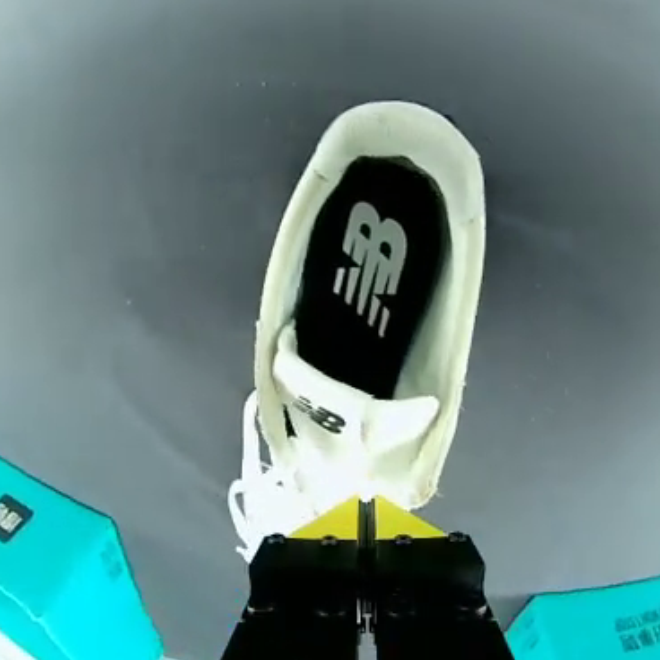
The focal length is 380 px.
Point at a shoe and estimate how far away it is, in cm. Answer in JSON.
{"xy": [373, 280], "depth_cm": 17.4}
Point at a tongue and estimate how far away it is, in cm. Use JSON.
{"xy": [345, 425], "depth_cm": 11.4}
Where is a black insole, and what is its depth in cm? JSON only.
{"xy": [377, 244], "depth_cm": 16.8}
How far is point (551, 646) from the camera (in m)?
0.23
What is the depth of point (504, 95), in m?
0.17
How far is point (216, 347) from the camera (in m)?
0.22
